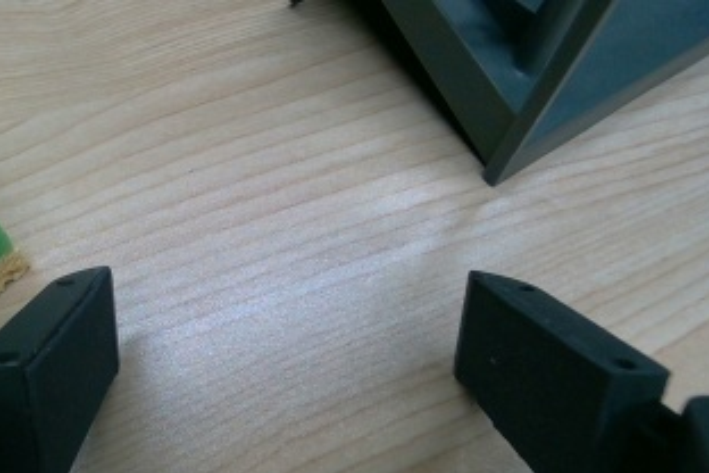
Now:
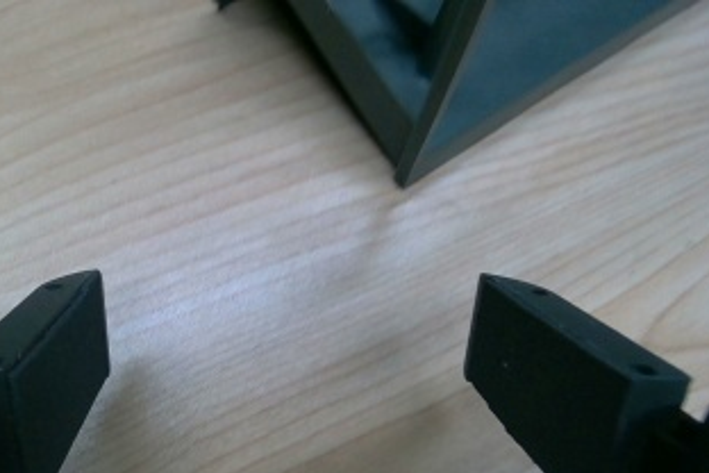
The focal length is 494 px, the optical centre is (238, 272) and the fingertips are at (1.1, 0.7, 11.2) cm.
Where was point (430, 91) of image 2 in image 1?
[538, 80]
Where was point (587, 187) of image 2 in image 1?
[693, 188]
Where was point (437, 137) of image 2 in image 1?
[538, 131]
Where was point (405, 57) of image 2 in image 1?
[501, 48]
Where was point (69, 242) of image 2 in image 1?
[147, 230]
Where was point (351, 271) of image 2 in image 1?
[442, 269]
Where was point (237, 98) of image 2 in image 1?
[315, 92]
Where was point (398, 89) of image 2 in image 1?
[496, 80]
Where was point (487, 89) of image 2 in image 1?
[585, 84]
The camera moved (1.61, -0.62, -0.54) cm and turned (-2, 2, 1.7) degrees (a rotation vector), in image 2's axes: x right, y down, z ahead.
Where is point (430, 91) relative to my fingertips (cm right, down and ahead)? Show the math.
Match in image 1: (538, 80)
Lens distortion: small
Without the rotation = (538, 80) rotated by (2, -2, -1.7) degrees = (513, 55)
Parallax in x = 513 - 430 = 83 px
Pixels from centre = 513 - 238 = 275 px
Depth = (focal length * move right - pixels from centre * move ahead) / parallax = (494 * 1.61 - 275 * (-0.54)) / 83 = (795.34 - (-148.5)) / 83 = 943.84 / 83 = 11.4 cm
Right of the camera = (x - centre x) * depth / focal length = (430 - 238) * 11.4 / 494 = 4.4 cm
Down from the camera = (y - centre y) * depth / focal length = (91 - 272) * 11.4 / 494 = -4.2 cm
From the fingertips = (right, down, depth) - fingertips = (4.4, -4.2, 11.4) - (1.1, 0.7, 11.2) = (3.3, -4.9, 0.2) cm
Between the fingers? no
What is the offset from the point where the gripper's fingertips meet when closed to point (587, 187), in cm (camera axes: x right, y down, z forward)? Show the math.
Match in image 1: (693, 188)
Lens distortion: small
Without the rotation = (693, 188) rotated by (2, -2, -1.7) degrees = (662, 160)
Parallax in x = 662 - 587 = 75 px
Pixels from centre = 662 - 238 = 424 px
Depth = (focal length * move right - pixels from centre * move ahead) / parallax = (494 * 1.61 - 424 * (-0.54)) / 75 = (795.34 - (-228.96)) / 75 = 1024.3 / 75 = 13.7 cm
Right of the camera = (x - centre x) * depth / focal length = (587 - 238) * 13.7 / 494 = 9.7 cm
Down from the camera = (y - centre y) * depth / focal length = (187 - 272) * 13.7 / 494 = -2.4 cm
From the fingertips = (right, down, depth) - fingertips = (9.7, -2.4, 13.7) - (1.1, 0.7, 11.2) = (8.6, -3.1, 2.5) cm
Between the fingers? no
